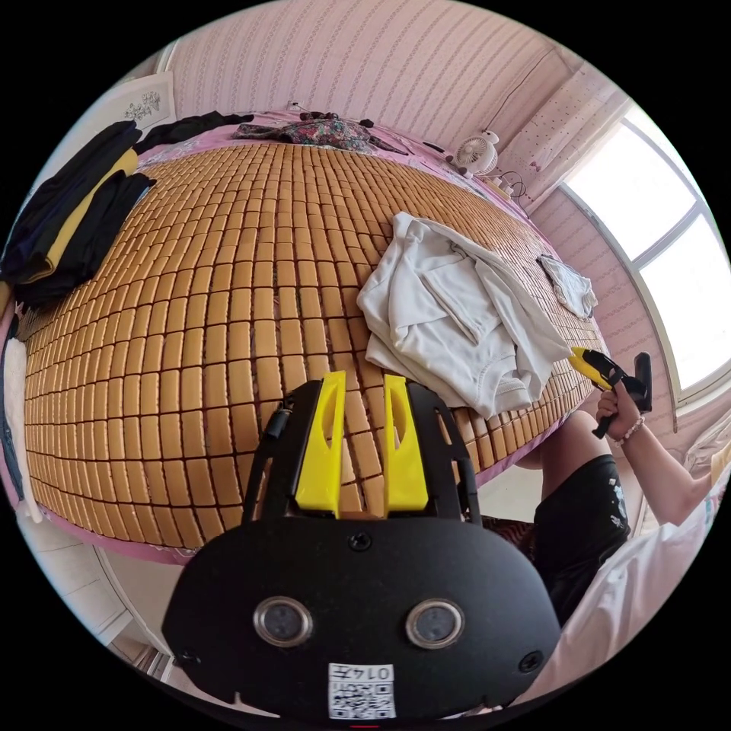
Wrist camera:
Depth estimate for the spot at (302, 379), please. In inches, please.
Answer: Roughly 8.2 in.
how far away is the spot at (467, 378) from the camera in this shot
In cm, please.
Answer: That's 26.6 cm.
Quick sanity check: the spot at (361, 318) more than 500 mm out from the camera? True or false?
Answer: False.
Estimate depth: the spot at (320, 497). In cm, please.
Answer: That's 6.2 cm.
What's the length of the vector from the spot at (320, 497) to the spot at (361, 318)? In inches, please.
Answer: Close to 8.8 in.
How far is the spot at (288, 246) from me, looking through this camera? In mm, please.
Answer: The depth is 261 mm.
